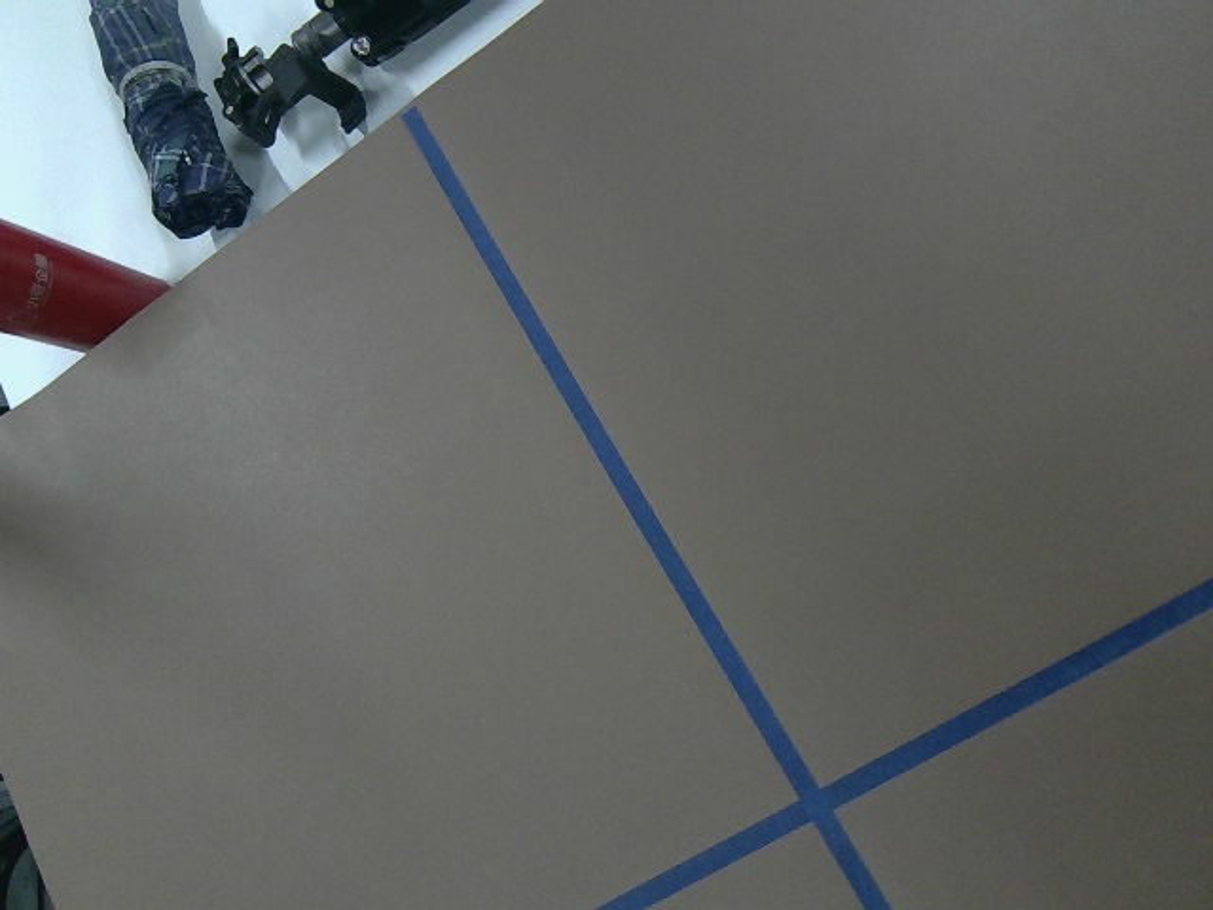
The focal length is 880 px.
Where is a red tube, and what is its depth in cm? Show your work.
Position in the image: (65, 294)
Edge pixels: (51, 341), (84, 253)
Span in the image = √((84 - 51)² + (341 - 253)²) = 94 px
Physical span ≈ 5.8 cm
Depth = focal length × physical span / span in the image = 880 × 5.8 / 94 = 54.3 cm
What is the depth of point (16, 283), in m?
0.493
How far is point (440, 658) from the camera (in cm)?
43.5
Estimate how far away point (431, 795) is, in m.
0.430
